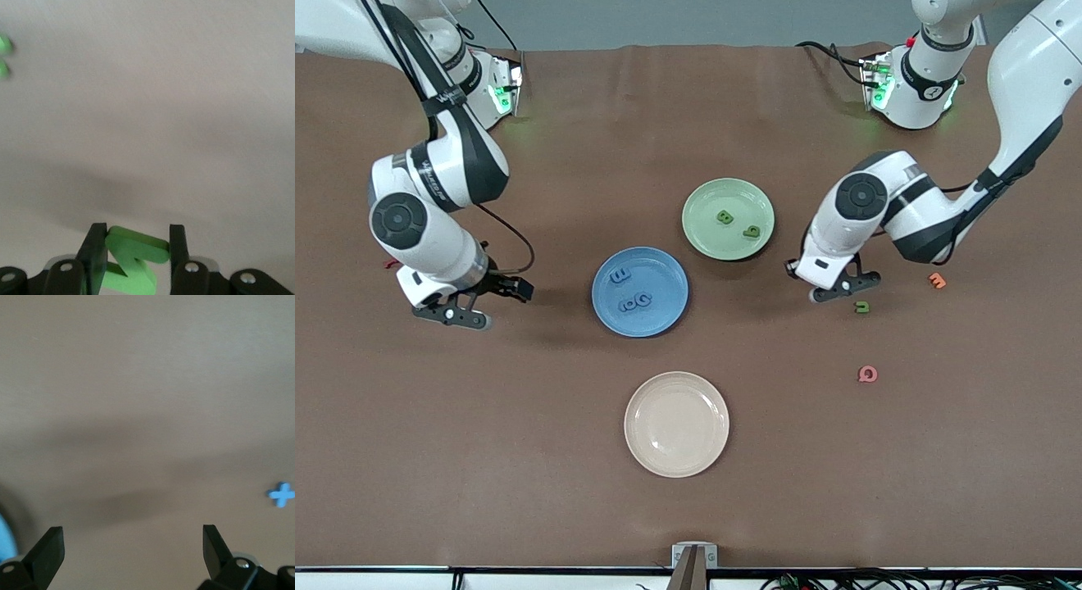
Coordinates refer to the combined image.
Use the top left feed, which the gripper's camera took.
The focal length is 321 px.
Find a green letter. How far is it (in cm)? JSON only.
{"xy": [132, 263], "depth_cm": 15.1}
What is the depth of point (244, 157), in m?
0.196
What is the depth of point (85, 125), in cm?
19.5
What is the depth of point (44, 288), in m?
0.102
